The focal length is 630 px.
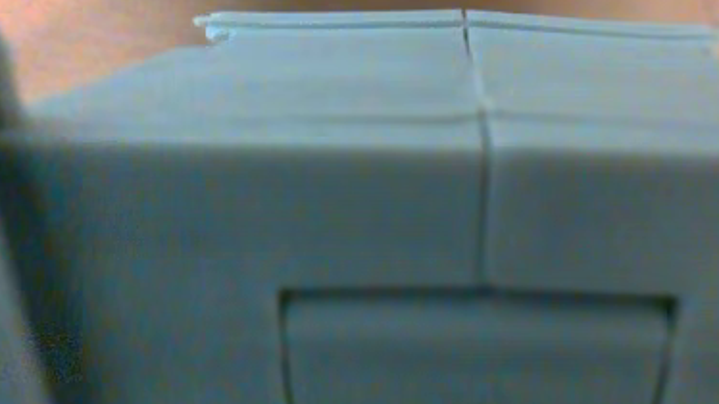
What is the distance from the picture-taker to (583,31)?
0.128m

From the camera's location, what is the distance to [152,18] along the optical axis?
139 mm

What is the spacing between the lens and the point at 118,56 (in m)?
0.143

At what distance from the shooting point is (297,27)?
0.136 metres

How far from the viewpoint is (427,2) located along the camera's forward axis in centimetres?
13.0

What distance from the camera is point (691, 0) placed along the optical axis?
0.123m

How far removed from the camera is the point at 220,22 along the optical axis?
137 mm

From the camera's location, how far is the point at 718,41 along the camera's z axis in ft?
0.405

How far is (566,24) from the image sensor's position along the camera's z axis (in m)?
0.127

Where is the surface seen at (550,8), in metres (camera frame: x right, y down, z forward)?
(0.040, -0.040, 0.127)
